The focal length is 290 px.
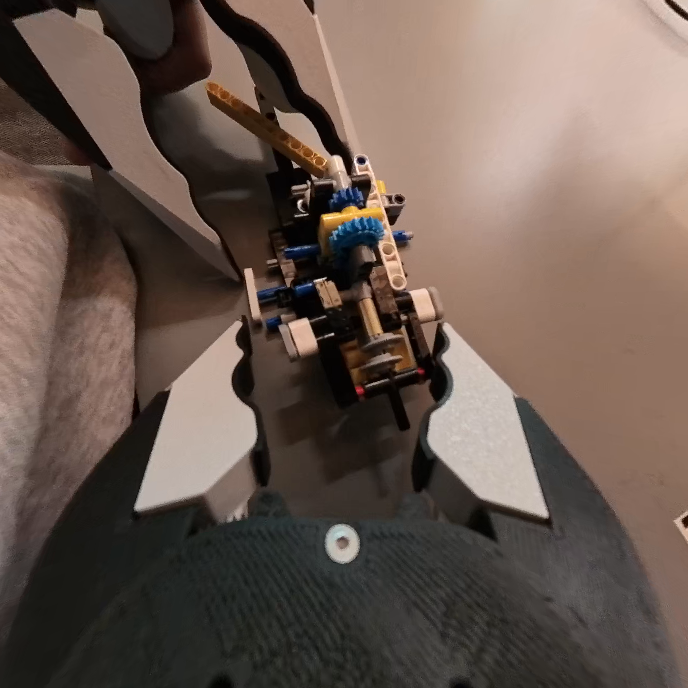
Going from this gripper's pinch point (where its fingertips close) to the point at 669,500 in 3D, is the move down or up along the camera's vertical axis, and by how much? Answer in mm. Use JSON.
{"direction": "down", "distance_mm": 97}

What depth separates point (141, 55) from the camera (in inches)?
4.98

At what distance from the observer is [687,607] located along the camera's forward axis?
0.140m

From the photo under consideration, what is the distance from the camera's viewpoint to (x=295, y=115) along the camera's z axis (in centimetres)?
19.5

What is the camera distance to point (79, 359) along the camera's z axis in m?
0.120

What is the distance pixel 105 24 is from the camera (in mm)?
114

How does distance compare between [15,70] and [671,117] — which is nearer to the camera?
[15,70]

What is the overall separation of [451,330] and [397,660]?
0.335 ft

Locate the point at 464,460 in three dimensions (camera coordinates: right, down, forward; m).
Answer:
(0.028, 0.028, 0.068)

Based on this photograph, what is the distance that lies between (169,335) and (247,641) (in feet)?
0.453

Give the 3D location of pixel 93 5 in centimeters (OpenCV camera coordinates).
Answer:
(-9.2, -12.4, 10.6)

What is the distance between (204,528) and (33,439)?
6.8 centimetres

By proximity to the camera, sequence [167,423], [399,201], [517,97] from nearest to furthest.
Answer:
[167,423] → [399,201] → [517,97]

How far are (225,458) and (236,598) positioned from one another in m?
0.029

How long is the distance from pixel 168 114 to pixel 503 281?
23.5 centimetres

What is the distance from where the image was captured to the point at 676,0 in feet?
0.955

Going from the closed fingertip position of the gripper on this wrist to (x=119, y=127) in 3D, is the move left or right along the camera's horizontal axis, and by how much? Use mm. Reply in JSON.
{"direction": "left", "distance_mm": 82}

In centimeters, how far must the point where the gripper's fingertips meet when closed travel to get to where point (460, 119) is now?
18.3

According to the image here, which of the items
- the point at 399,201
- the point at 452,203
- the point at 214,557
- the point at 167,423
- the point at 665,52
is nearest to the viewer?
the point at 214,557

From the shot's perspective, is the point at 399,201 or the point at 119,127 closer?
the point at 119,127

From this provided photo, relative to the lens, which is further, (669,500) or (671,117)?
(671,117)

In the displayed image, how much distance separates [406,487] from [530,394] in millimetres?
87

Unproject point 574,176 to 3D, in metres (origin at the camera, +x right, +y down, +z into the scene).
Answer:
(0.167, -0.121, 0.210)

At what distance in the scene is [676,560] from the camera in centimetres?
14.5

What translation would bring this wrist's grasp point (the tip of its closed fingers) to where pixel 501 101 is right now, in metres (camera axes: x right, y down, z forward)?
(0.121, -0.172, 0.069)

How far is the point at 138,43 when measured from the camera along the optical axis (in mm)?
121

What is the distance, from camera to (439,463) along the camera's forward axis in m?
0.068
